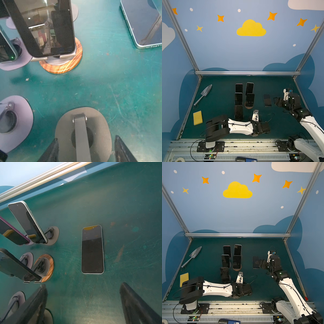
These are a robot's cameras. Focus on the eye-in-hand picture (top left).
The grey phone stand at (98, 126) - right of the hand or not? Answer: yes
Relative to my gripper, is the purple-grey stand at (5, 123) on the left or the right? Use a full sentence. Answer: Relative to the gripper, the purple-grey stand at (5, 123) is on the left.
How much further along its pointing direction must the tool tip go to reach the level of the grey phone stand at (98, 126)? A rough figure will do. Use a full sentence. Answer: Measured along the approach axis, the fingertips are short of the grey phone stand at (98, 126) by 40 millimeters.
